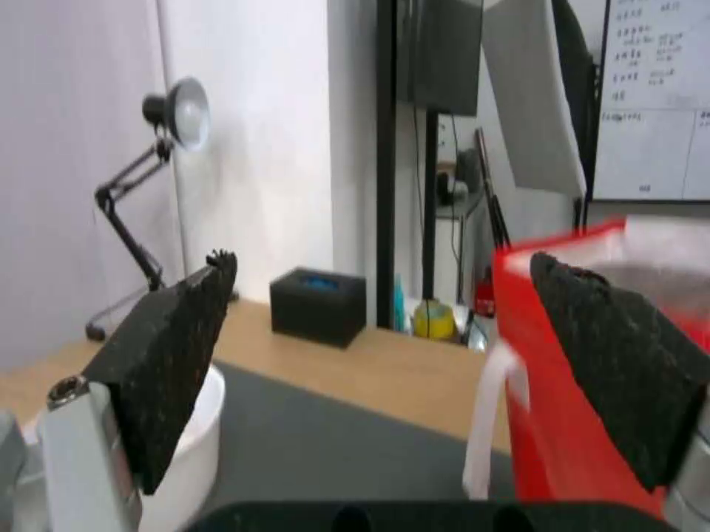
camera range to the spot at pixel [46, 33]:
102.4 cm
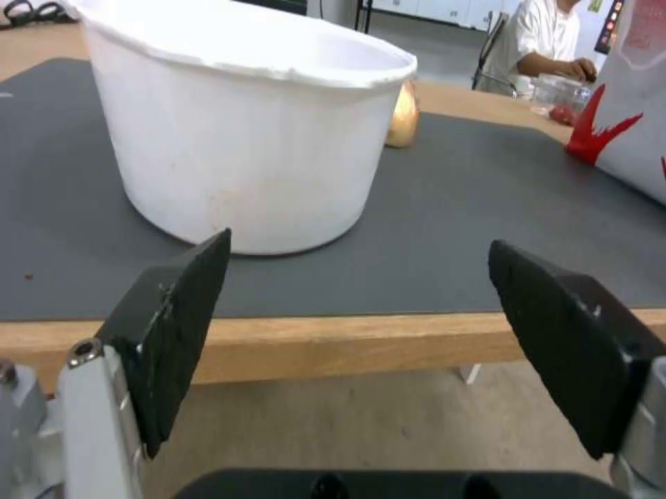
camera range to the spot at pixel [406, 403]:
114.5 cm
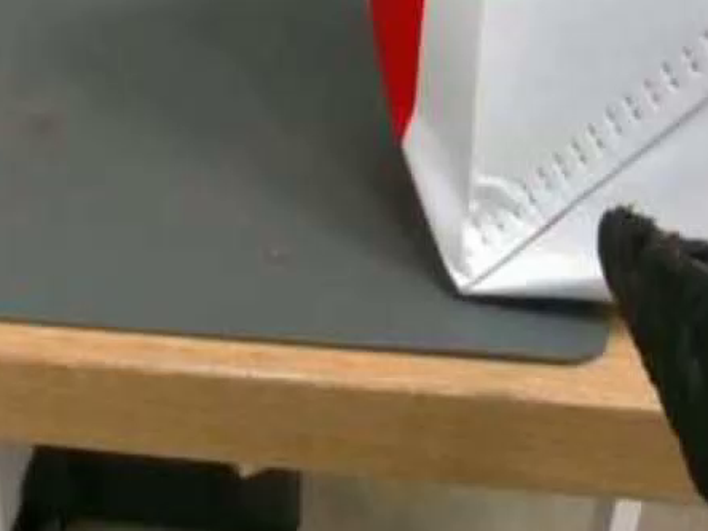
camera range to the spot at pixel [112, 436]:
23.6 cm
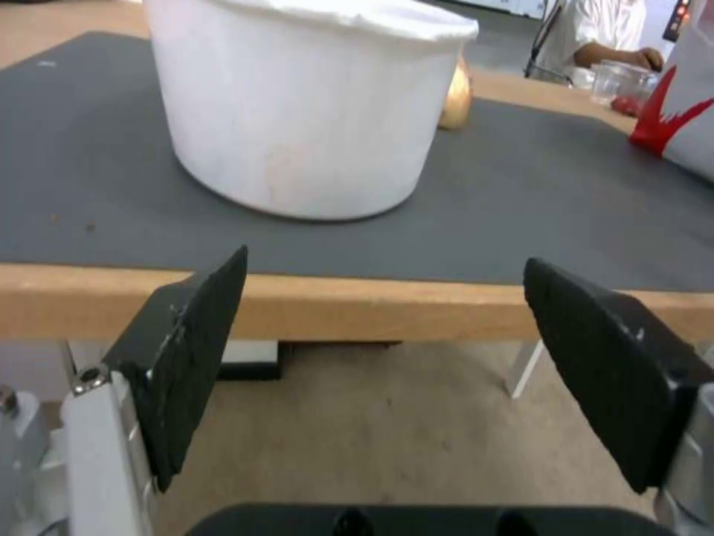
camera range to the spot at pixel [342, 387]:
116.0 cm
